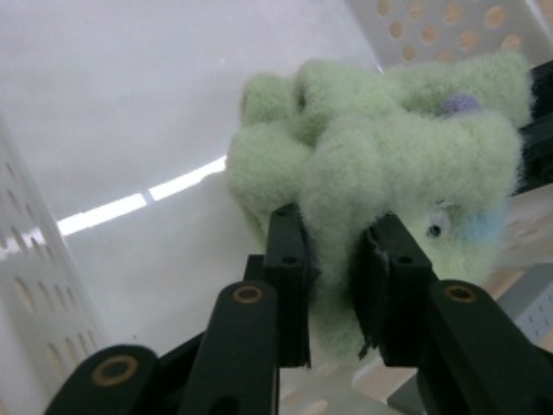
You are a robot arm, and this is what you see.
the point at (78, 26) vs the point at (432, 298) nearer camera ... The point at (432, 298)
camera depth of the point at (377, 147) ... 8 centimeters
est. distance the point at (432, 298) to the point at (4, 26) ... 19 centimeters
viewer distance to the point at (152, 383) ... 6 centimeters
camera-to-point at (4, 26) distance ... 16 centimeters
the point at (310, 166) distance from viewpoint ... 8 centimeters
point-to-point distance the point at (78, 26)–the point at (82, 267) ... 10 centimeters
